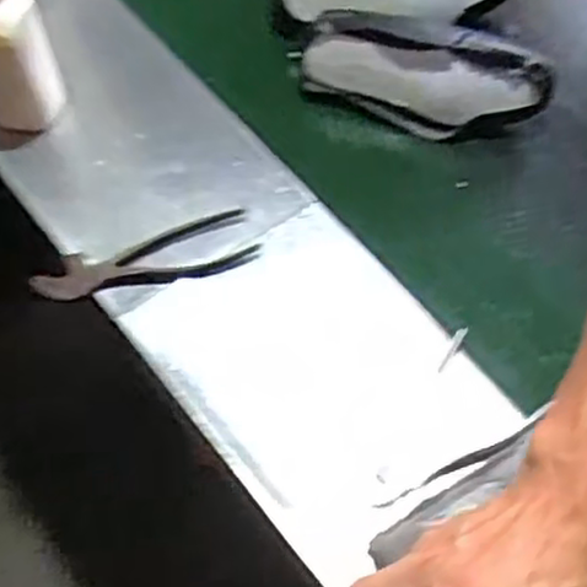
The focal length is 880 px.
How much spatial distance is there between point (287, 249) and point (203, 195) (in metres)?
0.101

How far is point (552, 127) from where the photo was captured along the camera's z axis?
0.968m

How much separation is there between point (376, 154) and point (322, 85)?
0.487 feet

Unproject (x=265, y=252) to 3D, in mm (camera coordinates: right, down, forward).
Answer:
(-24, -38, 830)

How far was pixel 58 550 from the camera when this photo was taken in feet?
4.900

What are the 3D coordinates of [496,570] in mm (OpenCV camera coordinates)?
(97, 132, 407)

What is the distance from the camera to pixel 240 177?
88.2cm

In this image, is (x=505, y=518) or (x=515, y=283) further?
(x=515, y=283)

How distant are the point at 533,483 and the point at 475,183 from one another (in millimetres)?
586

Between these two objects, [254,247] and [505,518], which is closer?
[505,518]

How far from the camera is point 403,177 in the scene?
3.319ft

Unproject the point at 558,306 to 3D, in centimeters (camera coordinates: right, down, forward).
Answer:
(25.5, 1.2, 82.6)

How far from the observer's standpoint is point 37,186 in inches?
33.98

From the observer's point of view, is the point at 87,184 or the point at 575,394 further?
the point at 87,184

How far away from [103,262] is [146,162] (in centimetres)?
13.4

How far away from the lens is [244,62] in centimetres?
132.1

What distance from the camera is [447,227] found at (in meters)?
0.909

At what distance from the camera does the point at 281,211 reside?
852 millimetres

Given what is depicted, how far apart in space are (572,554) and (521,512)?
0.033 meters

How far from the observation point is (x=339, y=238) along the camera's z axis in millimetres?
859

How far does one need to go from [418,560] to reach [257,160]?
0.545 m
